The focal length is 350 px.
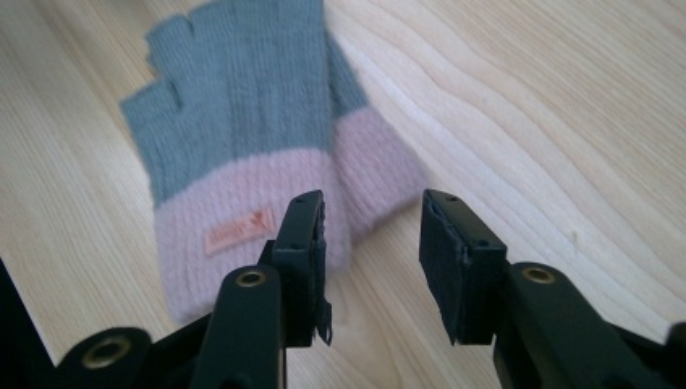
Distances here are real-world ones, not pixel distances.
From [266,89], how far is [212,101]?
0.026 meters

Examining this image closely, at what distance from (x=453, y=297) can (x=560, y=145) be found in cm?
12.8

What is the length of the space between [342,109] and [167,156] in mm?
85

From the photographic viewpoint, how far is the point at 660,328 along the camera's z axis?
14.5cm

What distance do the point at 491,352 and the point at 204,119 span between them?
16.6 centimetres

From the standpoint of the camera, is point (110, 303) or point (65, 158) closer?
point (110, 303)

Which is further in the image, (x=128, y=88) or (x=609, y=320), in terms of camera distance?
(x=128, y=88)

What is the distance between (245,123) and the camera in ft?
0.540

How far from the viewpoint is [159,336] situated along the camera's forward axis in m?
0.159

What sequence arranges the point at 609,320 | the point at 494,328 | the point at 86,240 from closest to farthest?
the point at 494,328, the point at 609,320, the point at 86,240

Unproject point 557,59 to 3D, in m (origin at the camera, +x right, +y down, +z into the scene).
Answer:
(0.110, -0.069, 0.178)

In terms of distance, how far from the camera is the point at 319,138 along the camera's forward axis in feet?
0.515

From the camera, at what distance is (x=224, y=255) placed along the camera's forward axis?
0.144m

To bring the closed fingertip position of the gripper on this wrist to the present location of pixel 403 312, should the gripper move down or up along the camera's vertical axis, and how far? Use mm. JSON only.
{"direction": "down", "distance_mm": 45}

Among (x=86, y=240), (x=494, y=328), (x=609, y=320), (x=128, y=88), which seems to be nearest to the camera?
(x=494, y=328)

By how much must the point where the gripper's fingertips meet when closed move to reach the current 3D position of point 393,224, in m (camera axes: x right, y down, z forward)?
(0.015, 0.008, 0.052)

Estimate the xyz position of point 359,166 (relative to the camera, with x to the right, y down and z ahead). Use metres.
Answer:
(0.008, -0.012, 0.154)

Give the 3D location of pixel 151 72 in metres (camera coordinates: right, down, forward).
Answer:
(-0.107, -0.068, 0.196)

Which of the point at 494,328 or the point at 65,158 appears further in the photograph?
the point at 65,158

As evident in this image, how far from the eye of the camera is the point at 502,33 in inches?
7.24

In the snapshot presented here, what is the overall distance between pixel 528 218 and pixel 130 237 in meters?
0.190

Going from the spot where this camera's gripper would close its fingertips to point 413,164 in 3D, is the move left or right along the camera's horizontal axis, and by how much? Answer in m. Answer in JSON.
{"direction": "right", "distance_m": 0.023}

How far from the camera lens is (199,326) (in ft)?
0.215

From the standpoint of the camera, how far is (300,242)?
0.074 meters

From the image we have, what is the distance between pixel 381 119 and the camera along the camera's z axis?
16.4cm

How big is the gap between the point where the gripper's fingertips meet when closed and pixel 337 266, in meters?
0.030

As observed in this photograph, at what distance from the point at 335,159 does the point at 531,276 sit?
0.100 metres
